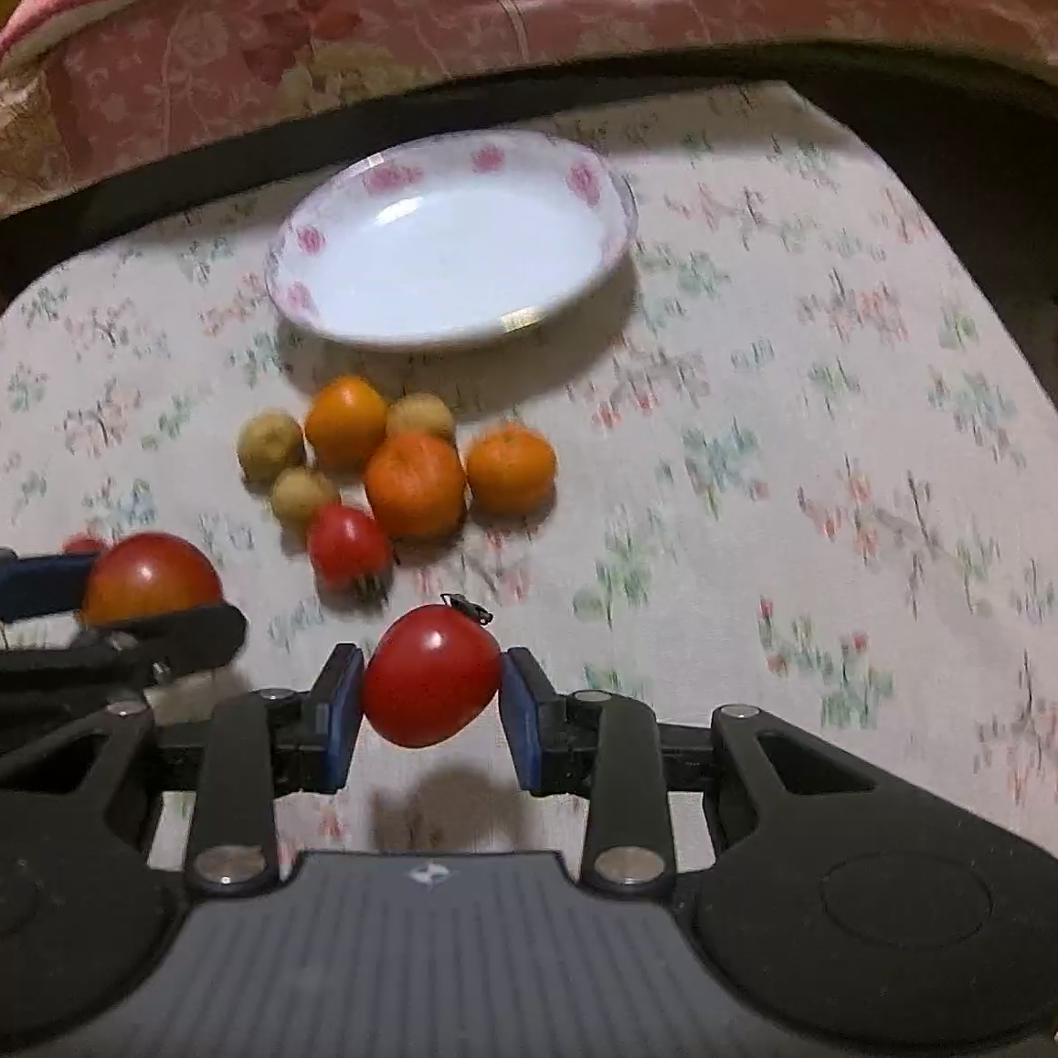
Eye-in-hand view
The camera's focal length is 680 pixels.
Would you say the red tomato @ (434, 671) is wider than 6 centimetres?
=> no
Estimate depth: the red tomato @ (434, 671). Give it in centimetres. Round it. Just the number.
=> 13
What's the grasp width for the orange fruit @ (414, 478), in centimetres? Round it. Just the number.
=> 4
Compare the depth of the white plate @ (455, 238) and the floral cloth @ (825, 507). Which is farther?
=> white plate
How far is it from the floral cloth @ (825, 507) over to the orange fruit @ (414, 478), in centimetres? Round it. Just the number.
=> 15
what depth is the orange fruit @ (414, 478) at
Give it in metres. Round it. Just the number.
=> 0.23
